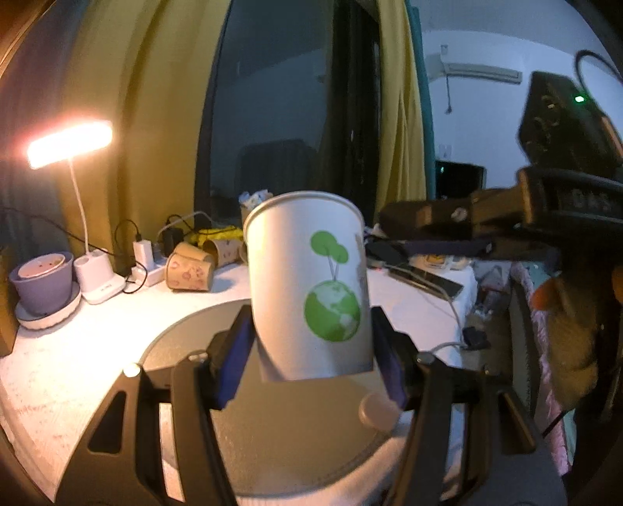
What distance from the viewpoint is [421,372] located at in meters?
0.070

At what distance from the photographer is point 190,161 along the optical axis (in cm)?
49.2

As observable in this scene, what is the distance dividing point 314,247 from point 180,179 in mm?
526

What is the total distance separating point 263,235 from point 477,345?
1653mm

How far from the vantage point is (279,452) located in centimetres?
14.7

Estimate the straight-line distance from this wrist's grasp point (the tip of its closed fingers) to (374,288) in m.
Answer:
0.350

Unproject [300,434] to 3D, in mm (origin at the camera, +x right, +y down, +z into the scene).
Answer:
(-9, 163, 168)

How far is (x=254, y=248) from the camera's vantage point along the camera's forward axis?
0.114m

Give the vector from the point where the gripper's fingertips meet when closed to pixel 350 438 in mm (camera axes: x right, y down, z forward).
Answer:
(36, 131, 31)

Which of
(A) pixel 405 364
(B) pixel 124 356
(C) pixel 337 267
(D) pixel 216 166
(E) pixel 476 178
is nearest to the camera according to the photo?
(A) pixel 405 364

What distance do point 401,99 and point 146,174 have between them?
1.211m

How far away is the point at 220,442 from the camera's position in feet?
0.484

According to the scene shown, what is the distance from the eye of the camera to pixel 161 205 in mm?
470

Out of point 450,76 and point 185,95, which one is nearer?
point 185,95

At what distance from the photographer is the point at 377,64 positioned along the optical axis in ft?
3.298

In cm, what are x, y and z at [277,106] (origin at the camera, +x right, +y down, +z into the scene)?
(-12.7, -56.7, 80.3)

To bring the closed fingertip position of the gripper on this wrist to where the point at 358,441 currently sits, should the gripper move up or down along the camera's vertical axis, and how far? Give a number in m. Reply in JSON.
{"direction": "down", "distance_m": 0.133}

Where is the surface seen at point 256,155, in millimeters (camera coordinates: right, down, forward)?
(-189, -337, 771)

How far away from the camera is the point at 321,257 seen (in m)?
0.099

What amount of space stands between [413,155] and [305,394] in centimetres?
122.9

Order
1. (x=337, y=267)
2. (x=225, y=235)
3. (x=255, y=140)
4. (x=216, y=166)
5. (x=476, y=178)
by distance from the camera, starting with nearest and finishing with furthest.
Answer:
(x=337, y=267) < (x=225, y=235) < (x=216, y=166) < (x=255, y=140) < (x=476, y=178)

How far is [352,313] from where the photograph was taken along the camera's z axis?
0.094 metres

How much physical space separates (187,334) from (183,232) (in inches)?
13.13

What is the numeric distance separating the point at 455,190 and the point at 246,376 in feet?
6.213

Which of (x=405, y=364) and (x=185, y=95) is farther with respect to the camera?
(x=185, y=95)

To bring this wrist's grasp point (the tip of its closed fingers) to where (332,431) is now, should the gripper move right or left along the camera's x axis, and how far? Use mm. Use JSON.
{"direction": "right", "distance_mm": 21}

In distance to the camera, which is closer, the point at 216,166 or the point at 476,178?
the point at 216,166
